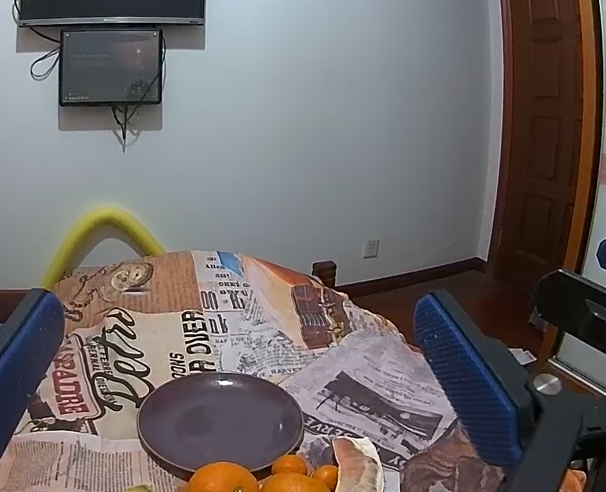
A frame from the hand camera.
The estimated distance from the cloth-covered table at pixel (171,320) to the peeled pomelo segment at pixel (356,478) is 18.3 in.
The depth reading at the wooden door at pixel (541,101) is 75.7 in.
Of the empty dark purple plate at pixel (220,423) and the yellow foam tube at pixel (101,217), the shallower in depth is the empty dark purple plate.
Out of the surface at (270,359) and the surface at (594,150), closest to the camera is the surface at (270,359).
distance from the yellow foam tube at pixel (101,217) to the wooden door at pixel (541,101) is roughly 87.5 in
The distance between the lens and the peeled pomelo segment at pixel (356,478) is 14.9 in.
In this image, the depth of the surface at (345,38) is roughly 69.2 in.
